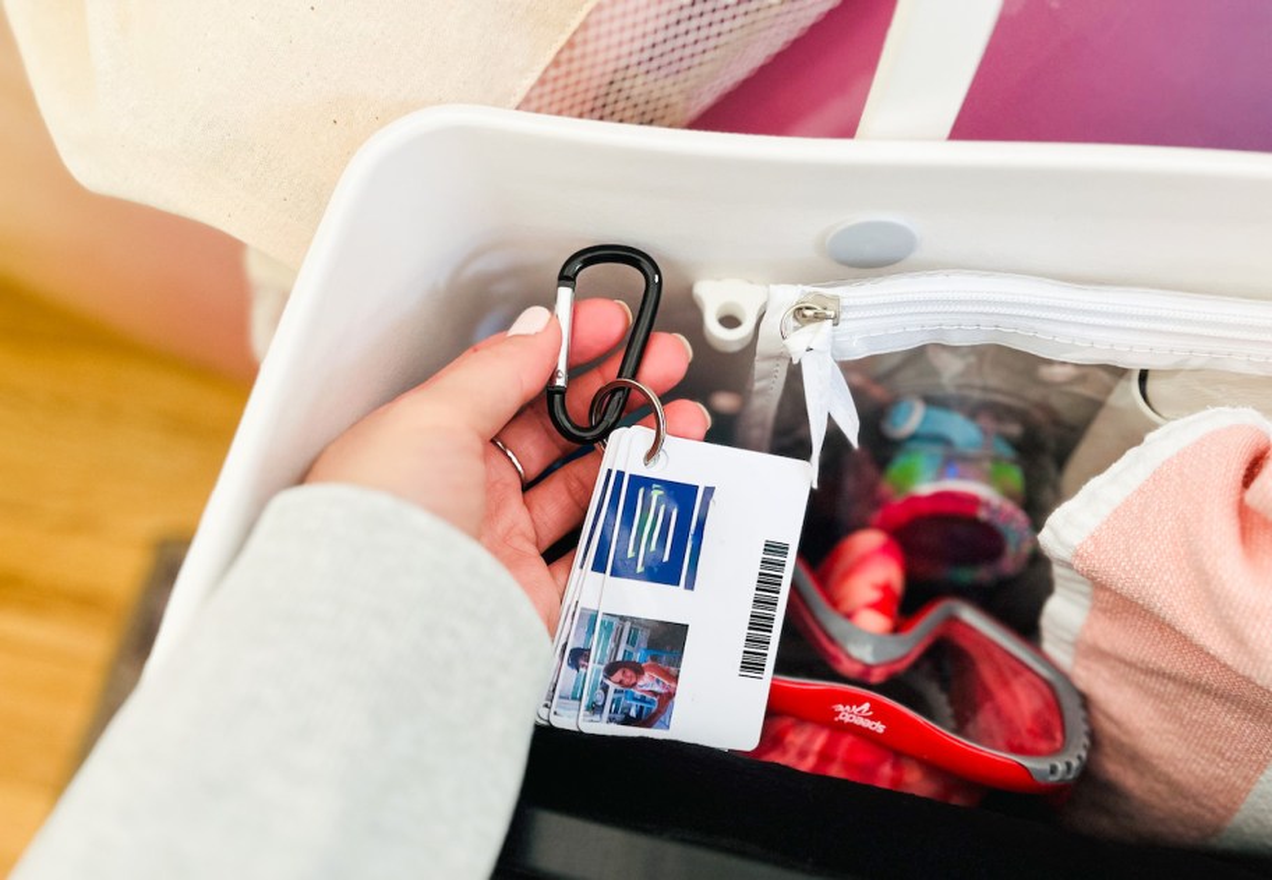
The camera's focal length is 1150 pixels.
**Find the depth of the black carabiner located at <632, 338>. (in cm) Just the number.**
35.3

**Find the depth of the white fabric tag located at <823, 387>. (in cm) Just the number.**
35.0

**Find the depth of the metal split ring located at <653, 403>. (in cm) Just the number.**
34.3

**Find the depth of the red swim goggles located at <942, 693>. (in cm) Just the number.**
44.1

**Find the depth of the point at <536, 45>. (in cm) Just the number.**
34.1

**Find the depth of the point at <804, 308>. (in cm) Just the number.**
33.7

